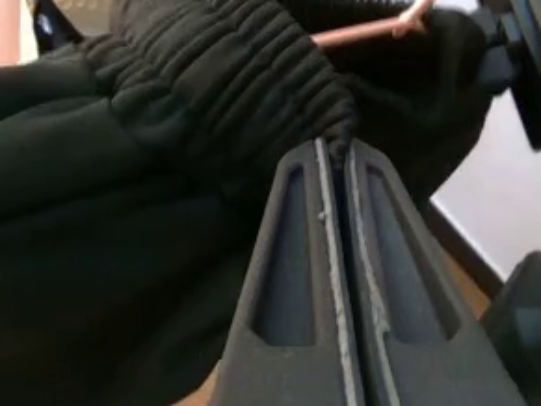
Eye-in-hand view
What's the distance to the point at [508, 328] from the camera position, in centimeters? ~54.5 centimeters.
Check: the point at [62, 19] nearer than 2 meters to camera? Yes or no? Yes.
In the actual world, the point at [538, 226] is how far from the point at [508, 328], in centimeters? ~105.8 centimeters.
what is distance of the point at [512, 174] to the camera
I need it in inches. ~57.3 inches.
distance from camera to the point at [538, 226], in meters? ~1.498 meters.
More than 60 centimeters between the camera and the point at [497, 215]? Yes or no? Yes.
